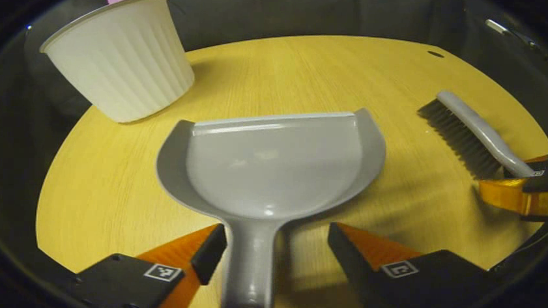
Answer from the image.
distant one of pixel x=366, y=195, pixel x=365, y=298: Pixel x=366, y=195.
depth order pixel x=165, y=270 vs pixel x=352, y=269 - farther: Pixel x=352, y=269.
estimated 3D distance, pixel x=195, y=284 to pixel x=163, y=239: 10 cm.
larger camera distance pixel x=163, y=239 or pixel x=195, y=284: Pixel x=163, y=239.
